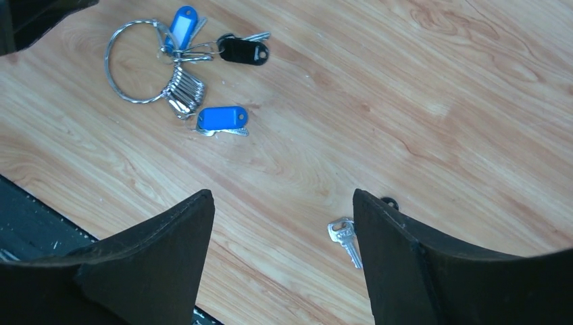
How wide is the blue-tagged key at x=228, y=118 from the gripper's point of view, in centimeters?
2.2 centimeters
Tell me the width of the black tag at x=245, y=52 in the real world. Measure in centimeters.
2.1 centimeters
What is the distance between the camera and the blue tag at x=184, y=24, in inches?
11.2 inches
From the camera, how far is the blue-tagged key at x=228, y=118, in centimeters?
28.3 centimeters
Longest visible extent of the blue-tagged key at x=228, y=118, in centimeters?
4.9 centimeters
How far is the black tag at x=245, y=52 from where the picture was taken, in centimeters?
28.0 centimeters
